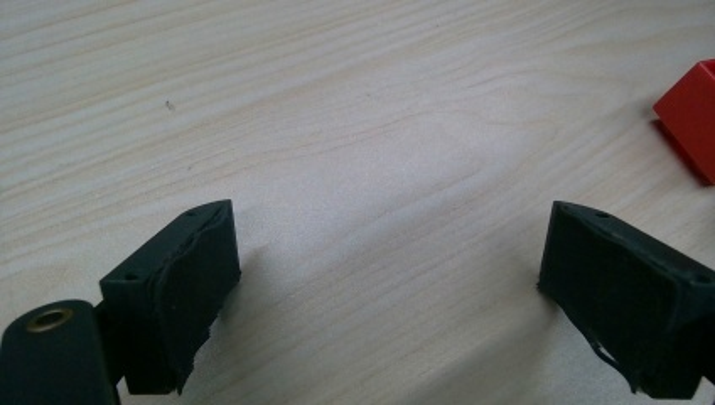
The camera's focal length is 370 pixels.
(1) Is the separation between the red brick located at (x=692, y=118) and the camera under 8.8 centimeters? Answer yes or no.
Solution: no
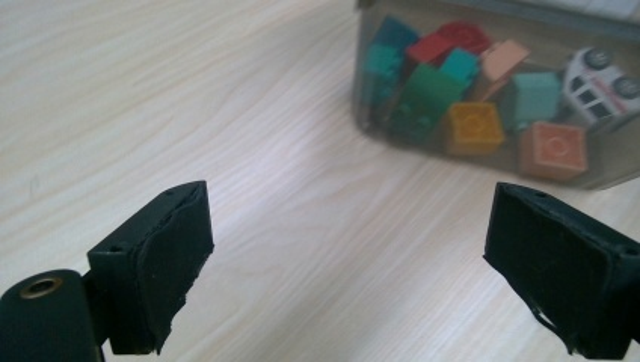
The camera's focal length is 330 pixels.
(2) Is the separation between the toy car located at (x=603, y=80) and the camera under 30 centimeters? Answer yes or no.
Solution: yes
